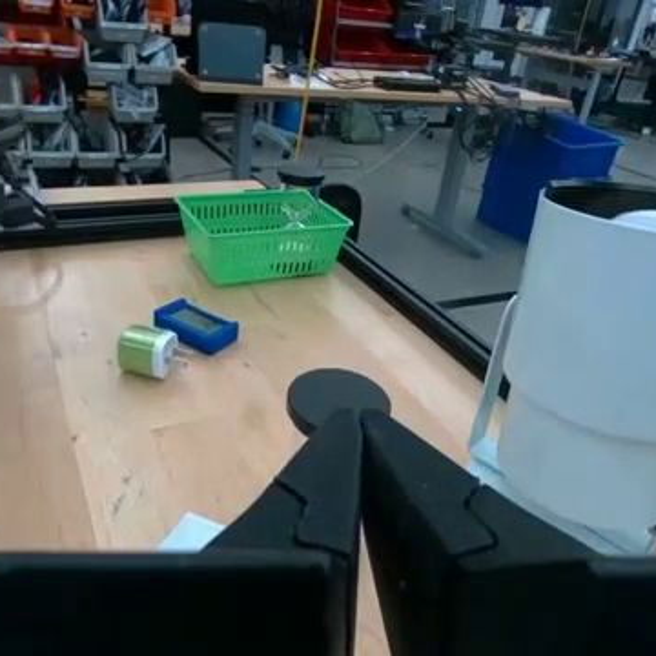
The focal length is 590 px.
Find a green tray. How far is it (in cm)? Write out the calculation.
Position in the image: (252, 246)
Edge pixels: (189, 241), (347, 231)
Size in pixels = sqrt((347 - 189)^2 + (241 - 231)^2) = 158 px
Actual size: about 15.4 cm
Depth = focal length * actual size / size in pixels = 590 * 15.4 / 158 = 57.5 cm
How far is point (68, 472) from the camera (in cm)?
34.1
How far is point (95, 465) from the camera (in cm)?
34.8
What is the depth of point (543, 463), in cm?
28.3
